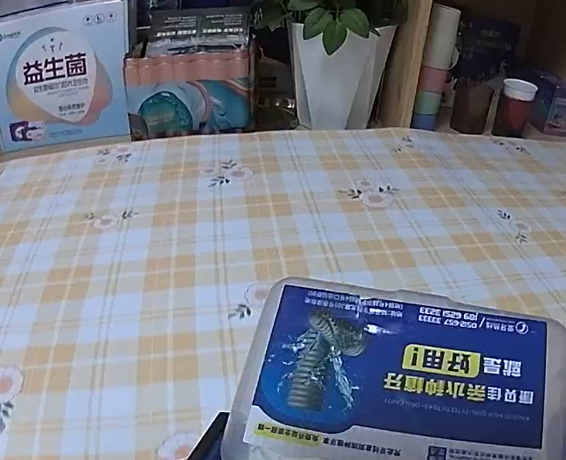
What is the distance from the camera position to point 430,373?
9.6 centimetres

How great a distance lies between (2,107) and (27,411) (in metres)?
0.63

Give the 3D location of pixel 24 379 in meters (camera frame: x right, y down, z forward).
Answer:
(-0.214, 0.108, 0.328)

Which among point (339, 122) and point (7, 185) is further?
point (339, 122)

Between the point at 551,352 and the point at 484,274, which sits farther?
the point at 484,274

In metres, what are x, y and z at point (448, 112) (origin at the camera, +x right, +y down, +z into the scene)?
(0.321, -0.243, 0.898)

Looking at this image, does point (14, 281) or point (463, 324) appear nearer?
point (463, 324)

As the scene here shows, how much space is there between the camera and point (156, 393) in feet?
1.06

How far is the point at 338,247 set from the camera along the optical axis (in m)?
0.47

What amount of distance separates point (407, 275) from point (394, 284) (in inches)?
0.74

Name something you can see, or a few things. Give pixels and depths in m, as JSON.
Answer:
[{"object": "blue label", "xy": [406, 401], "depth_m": 0.094}, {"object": "yellow plaid flowered cloth", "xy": [243, 238], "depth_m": 0.483}]

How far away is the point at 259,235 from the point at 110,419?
24.3 cm

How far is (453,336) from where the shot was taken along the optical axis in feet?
0.33

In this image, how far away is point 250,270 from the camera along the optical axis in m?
0.44

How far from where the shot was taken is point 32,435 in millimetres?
287

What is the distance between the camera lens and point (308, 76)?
73.0cm

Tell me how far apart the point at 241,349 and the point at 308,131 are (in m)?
0.45

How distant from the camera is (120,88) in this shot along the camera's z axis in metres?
0.74
